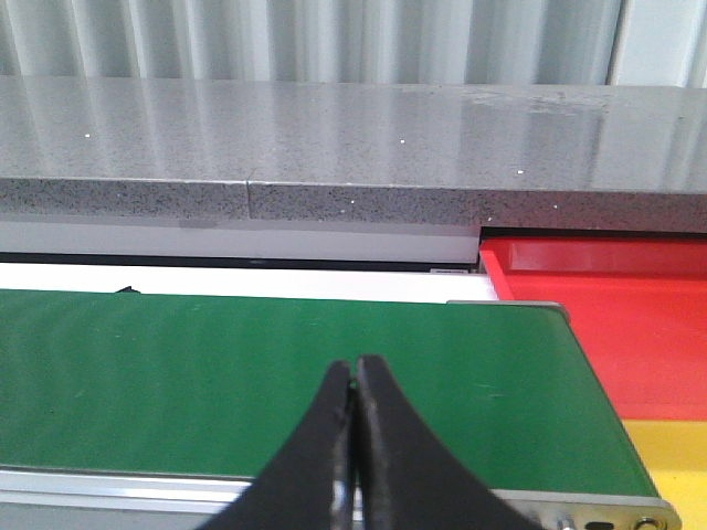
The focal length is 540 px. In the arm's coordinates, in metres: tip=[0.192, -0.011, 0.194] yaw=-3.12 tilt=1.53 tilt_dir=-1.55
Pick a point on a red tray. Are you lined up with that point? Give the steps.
Red tray: at (619, 320)
Going straight down, the gripper lands: below the picture
Offset right in the picture ≈ 0.230 m
Offset up in the picture ≈ 0.316 m
Picture right, in the arm's axes = (cos(yaw), sin(yaw)) = (cos(-3.12), sin(-3.12)) = (-1.000, -0.022)
Picture up, in the arm's axes = (-sin(yaw), cos(yaw)) = (0.022, -1.000)
Move = offset right · picture right + offset up · picture up = 0.230 · (-1.000, -0.022) + 0.316 · (0.022, -1.000) = (-0.223, -0.321) m
New position = tip + move = (0.192, -0.011) + (-0.223, -0.321) = (-0.031, -0.332) m
Distance to move = √((-0.223)² + (-0.321)²) = 0.391 m
Lined up (within 0.02 m)? 0.391 ≥ 0.02, so no
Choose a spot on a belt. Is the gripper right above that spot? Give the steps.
Belt: at (277, 381)
Going straight down, the gripper lands: below the picture
Offset right in the picture ≈ -0.040 m
Offset up in the picture ≈ 0.144 m
Picture right, in the arm's axes = (cos(yaw), sin(yaw)) = (cos(-3.12), sin(-3.12)) = (-1.000, -0.022)
Picture up, in the arm's axes = (-sin(yaw), cos(yaw)) = (0.022, -1.000)
Move = offset right · picture right + offset up · picture up = -0.040 · (-1.000, -0.022) + 0.144 · (0.022, -1.000) = (0.043, -0.143) m
New position = tip + move = (0.192, -0.011) + (0.043, -0.143) = (0.235, -0.154) m
Distance to move = √(0.043² + (-0.143)²) = 0.149 m
Lined up (within 0.02 m)? 0.149 ≥ 0.02, so no
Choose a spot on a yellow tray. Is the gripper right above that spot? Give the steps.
Yellow tray: at (674, 465)
Going straight down, the gripper lands: below the picture
Offset right in the picture ≈ 0.189 m
Offset up in the picture ≈ 0.152 m
Picture right, in the arm's axes = (cos(yaw), sin(yaw)) = (cos(-3.12), sin(-3.12)) = (-1.000, -0.022)
Picture up, in the arm's axes = (-sin(yaw), cos(yaw)) = (0.022, -1.000)
Move = offset right · picture right + offset up · picture up = 0.189 · (-1.000, -0.022) + 0.152 · (0.022, -1.000) = (-0.186, -0.156) m
New position = tip + move = (0.192, -0.011) + (-0.186, -0.156) = (0.006, -0.167) m
Distance to move = √((-0.186)² + (-0.156)²) = 0.243 m
Lined up (within 0.02 m)? 0.243 ≥ 0.02, so no
